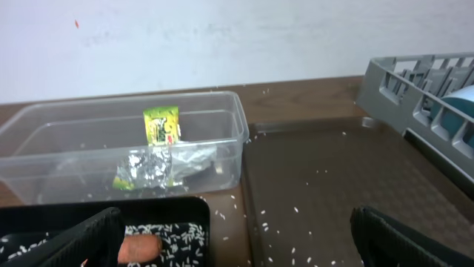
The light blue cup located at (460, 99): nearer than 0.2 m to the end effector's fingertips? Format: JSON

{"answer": false}

